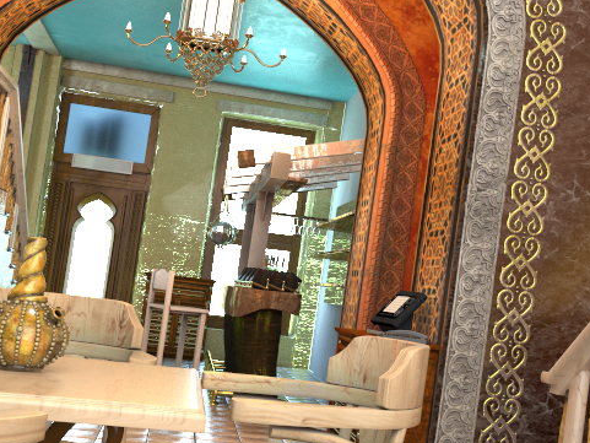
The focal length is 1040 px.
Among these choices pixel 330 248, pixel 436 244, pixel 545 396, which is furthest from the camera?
pixel 330 248

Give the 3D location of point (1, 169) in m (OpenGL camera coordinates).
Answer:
(-3.15, 0.55, -11.99)

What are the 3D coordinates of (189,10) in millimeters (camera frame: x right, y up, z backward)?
(-829, 1655, -8472)

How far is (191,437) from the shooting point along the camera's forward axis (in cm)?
859

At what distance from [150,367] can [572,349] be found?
2.77 metres

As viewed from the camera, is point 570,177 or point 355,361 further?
point 570,177

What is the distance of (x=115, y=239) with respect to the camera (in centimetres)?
1730

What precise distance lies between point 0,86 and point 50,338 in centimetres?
899

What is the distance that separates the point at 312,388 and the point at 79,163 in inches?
565

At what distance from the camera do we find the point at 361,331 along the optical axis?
735cm

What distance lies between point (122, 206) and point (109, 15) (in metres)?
4.31

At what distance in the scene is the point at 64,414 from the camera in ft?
7.45

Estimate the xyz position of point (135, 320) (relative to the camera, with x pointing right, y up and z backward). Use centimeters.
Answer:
(-55, -36, -384)

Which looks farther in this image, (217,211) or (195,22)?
(217,211)

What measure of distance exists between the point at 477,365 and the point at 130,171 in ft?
38.2

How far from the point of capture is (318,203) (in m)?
17.4

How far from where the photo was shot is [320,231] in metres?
17.4

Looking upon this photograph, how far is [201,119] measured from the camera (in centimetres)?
1728

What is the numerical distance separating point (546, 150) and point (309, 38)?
24.0 feet

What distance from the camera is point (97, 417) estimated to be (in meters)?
2.27

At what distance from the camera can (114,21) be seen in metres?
14.1

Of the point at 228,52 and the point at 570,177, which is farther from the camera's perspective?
the point at 228,52

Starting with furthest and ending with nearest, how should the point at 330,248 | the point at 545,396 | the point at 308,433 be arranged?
the point at 330,248, the point at 545,396, the point at 308,433
